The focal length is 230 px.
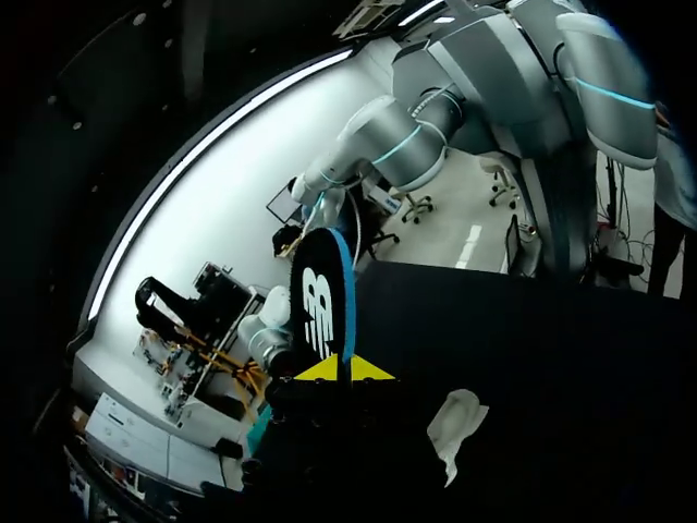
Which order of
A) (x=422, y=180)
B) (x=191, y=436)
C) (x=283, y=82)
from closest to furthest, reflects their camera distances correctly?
(x=422, y=180) < (x=191, y=436) < (x=283, y=82)

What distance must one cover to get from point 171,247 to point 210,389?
2057mm

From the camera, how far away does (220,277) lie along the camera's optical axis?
7.858ft

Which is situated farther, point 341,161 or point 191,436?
point 191,436

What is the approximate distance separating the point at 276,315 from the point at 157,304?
225.7 centimetres

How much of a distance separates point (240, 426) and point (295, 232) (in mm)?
2668

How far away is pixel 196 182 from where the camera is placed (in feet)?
8.097

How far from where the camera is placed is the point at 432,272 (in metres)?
0.772

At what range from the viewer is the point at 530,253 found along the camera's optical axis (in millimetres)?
921

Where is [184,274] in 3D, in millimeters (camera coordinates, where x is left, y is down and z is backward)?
(2118, 88, -2471)

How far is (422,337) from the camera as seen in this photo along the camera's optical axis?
2.085 feet

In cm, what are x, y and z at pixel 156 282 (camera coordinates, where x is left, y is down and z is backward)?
(186.3, 15.1, -168.0)

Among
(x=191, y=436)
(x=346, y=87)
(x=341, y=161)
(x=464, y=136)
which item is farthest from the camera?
(x=346, y=87)

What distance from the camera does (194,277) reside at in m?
2.536

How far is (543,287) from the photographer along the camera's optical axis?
424 millimetres

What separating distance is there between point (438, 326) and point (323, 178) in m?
0.510

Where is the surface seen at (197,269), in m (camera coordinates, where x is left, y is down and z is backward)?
(1.945, 0.031, -2.556)

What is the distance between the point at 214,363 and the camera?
7.307 feet

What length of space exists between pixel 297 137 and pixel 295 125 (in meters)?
0.229

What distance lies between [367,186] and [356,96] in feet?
7.170

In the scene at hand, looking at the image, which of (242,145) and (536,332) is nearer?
(536,332)

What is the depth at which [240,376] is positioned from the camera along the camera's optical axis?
236.5 cm

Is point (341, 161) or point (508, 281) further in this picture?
point (508, 281)
